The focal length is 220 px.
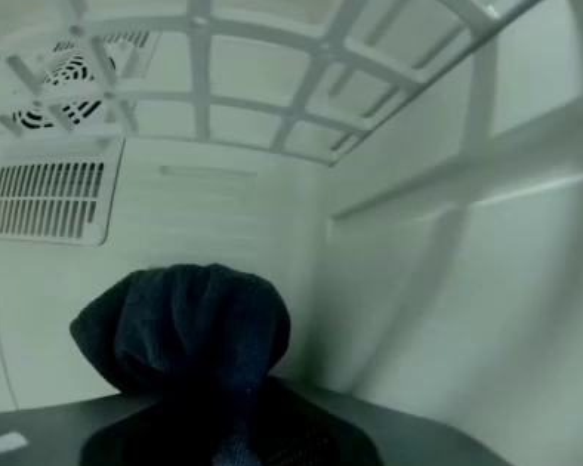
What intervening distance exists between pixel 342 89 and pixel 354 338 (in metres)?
0.12

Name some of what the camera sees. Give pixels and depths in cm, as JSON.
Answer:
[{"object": "dark blue cloth", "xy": [181, 323], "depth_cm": 7.5}]

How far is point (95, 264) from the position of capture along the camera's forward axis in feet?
0.30

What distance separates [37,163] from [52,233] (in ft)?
0.16

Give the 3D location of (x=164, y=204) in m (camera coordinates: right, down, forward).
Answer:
(-0.068, -0.017, 0.111)

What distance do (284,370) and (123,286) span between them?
9.9 centimetres

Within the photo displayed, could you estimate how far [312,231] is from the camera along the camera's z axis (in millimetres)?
120

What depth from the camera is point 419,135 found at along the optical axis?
6.4 centimetres

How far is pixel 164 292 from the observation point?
0.08 meters

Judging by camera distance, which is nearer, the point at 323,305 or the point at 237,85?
the point at 323,305

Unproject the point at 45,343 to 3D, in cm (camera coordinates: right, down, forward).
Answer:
(-13.9, 6.1, 6.9)

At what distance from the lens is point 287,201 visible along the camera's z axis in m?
0.13

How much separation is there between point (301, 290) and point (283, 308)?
0.086ft

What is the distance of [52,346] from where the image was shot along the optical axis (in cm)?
7.1

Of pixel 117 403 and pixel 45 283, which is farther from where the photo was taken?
pixel 45 283

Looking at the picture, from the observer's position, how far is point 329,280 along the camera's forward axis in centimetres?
10.2

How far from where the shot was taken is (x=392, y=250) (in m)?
0.07

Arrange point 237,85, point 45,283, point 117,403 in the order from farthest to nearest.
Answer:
point 237,85 → point 45,283 → point 117,403
